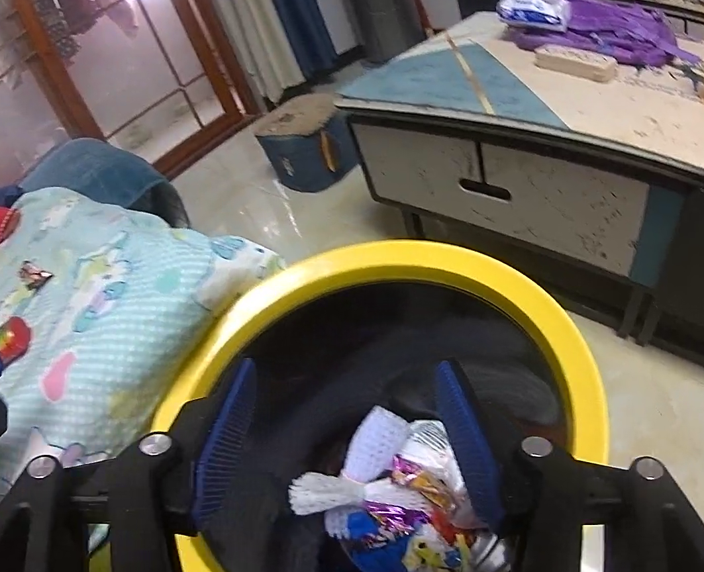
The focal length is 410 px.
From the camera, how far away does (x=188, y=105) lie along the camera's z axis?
6.312 ft

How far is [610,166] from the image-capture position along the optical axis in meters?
0.465

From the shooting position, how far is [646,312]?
598mm

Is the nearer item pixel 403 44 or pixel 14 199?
pixel 14 199

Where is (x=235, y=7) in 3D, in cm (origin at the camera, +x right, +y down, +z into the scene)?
(-58.0, -138.1, 161.9)

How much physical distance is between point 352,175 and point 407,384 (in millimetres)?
1082

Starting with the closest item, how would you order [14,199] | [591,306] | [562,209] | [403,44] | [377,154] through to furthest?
[562,209] → [591,306] → [377,154] → [14,199] → [403,44]

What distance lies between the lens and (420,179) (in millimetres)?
786

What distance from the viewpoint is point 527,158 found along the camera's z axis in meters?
0.565

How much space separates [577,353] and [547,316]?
3.1 centimetres

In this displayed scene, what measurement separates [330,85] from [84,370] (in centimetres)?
220.3

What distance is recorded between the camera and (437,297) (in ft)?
0.937

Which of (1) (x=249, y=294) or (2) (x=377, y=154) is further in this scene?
(2) (x=377, y=154)

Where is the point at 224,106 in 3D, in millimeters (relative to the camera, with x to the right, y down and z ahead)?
(-711, -999, 2036)

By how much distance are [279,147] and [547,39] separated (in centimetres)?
88.0

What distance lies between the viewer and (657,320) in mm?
577

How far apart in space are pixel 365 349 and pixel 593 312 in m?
0.594

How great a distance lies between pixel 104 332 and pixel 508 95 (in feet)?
2.140

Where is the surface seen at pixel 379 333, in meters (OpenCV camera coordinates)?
(0.023, 0.039, 0.331)

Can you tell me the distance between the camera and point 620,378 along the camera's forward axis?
62.6 cm

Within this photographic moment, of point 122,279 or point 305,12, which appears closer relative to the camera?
point 122,279

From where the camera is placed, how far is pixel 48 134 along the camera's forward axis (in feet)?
4.689

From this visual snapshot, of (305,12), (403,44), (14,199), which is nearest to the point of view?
(14,199)
